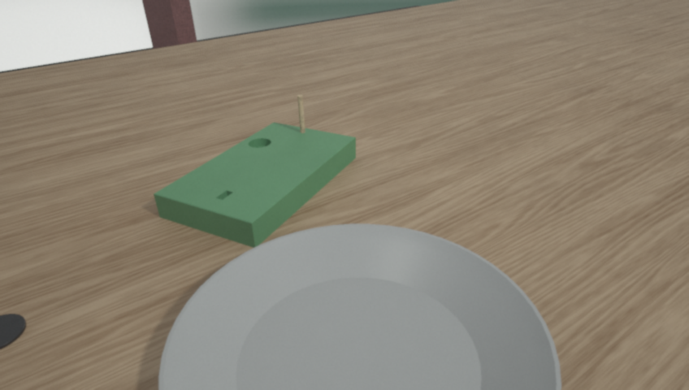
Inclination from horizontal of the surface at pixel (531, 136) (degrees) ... 0
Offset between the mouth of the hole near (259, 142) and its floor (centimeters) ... 0.7
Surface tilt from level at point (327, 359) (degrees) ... 0
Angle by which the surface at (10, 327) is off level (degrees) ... 0
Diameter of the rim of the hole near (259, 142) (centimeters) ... 1.9
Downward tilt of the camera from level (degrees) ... 31
